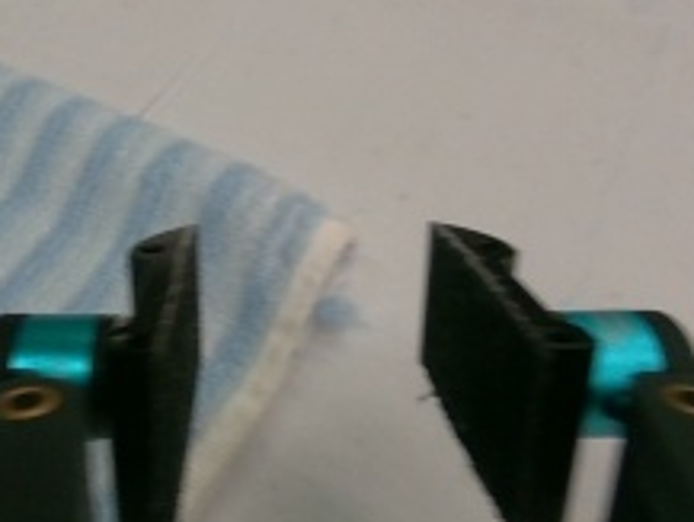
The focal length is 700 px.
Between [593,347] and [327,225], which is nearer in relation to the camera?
[593,347]

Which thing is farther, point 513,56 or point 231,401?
point 513,56

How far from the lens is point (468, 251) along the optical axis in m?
0.097

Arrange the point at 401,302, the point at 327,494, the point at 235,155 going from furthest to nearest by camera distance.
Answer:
1. the point at 235,155
2. the point at 401,302
3. the point at 327,494

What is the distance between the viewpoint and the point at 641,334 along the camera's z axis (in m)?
0.084

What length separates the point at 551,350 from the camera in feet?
0.254

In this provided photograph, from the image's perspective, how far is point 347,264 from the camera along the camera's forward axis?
0.180m

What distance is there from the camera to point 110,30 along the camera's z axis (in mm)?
236

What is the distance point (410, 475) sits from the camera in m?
0.148

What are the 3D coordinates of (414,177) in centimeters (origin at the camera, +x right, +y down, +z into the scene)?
(1.8, -2.3, 20.0)

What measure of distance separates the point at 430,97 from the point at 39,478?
18.5cm

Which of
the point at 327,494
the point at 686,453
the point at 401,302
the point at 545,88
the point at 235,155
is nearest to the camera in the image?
the point at 686,453

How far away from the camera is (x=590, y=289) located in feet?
0.591

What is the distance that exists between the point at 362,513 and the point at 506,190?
9.8 cm

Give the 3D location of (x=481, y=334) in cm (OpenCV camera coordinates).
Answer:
(1.6, 0.9, 9.0)

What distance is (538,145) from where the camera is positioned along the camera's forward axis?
210 mm

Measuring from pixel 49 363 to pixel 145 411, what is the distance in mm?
12

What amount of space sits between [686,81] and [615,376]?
0.179 m

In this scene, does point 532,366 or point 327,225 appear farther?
point 327,225

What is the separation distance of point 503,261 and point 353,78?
141 millimetres

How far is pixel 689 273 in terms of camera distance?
7.26 inches

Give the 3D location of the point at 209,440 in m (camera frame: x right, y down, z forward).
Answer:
(-0.030, 0.039, 0.149)
